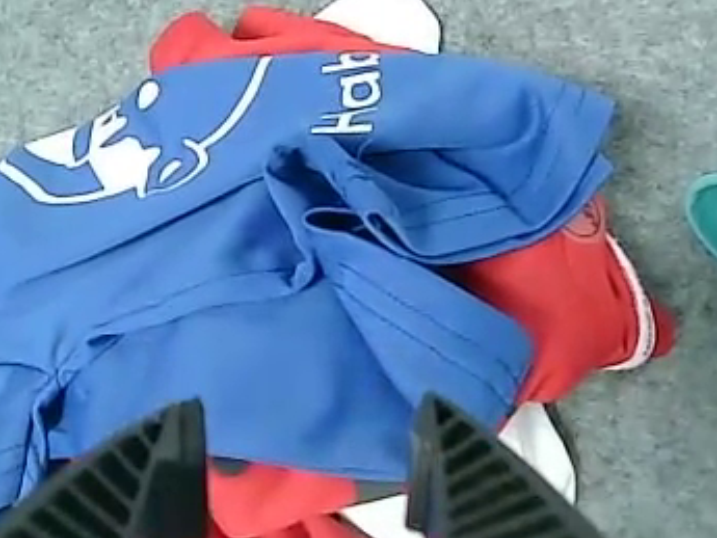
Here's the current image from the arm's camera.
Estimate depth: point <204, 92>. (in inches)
~12.8 in
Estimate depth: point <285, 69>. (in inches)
~12.6 in
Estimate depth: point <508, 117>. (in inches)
~11.4 in
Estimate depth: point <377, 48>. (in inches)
~13.2 in
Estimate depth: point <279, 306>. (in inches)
~10.9 in
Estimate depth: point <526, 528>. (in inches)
~4.0 in
